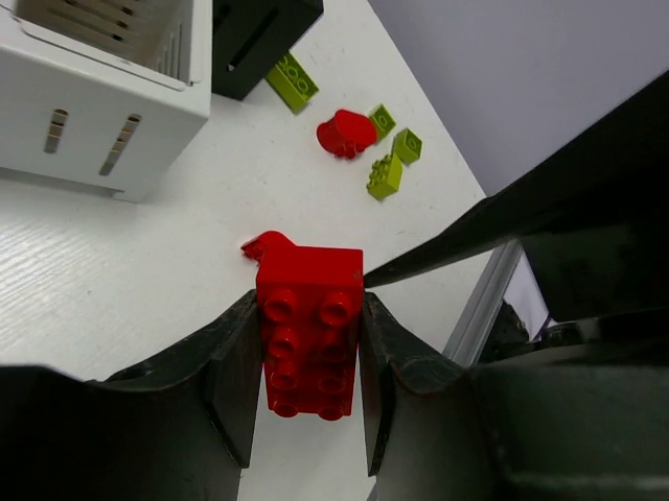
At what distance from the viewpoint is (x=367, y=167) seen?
0.493m

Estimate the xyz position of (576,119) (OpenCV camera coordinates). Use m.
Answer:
(0.361, -0.195, 0.587)

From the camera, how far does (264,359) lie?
0.138 meters

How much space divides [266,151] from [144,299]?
7.25 inches

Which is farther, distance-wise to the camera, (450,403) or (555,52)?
(555,52)

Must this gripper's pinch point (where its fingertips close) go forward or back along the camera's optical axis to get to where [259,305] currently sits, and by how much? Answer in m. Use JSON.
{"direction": "back", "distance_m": 0.022}

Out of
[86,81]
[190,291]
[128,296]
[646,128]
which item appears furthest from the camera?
[190,291]

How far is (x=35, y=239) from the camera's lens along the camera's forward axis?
26.2 cm

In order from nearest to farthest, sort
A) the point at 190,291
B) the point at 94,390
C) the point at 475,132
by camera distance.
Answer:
the point at 94,390 → the point at 190,291 → the point at 475,132

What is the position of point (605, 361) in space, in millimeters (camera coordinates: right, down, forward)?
(79, 30, 115)

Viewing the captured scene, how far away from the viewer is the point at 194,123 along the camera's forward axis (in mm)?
220

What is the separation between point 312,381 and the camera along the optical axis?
0.142 metres

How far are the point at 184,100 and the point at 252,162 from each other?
180 mm

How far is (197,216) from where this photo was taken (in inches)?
13.28

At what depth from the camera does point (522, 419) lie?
0.102 ft

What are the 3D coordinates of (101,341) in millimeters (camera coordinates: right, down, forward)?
(-150, 58, 271)

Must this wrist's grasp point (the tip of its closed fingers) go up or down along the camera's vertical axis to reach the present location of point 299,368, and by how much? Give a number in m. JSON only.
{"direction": "down", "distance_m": 0.022}

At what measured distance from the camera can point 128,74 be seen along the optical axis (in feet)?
0.628

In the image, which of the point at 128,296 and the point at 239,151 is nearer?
the point at 128,296

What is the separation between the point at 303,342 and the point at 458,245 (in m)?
0.060

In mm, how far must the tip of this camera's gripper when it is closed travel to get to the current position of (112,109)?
145

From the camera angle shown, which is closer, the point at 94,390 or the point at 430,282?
the point at 94,390

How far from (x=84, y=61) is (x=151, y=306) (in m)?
0.172

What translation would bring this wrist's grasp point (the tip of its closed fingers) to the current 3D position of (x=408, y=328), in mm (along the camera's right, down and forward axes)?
(98, 68, 320)

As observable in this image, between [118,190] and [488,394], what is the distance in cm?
30.7

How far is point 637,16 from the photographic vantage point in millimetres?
495

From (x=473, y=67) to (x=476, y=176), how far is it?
0.180 meters
